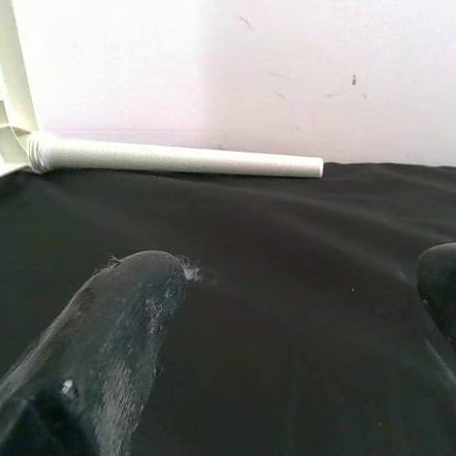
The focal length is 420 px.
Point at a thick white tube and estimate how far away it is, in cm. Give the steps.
Pixel: (51, 153)
Opposite edges: (28, 152), (319, 158)
Size in pixels = sqrt((319 - 28)**2 + (158 - 152)**2) = 291 px
Real size ~ 37.6 cm
Distance = focal length * real size / size in pixels = 420 * 37.6 / 291 = 54.3 cm
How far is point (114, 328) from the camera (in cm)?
6.6
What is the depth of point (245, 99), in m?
0.601
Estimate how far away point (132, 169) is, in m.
0.537
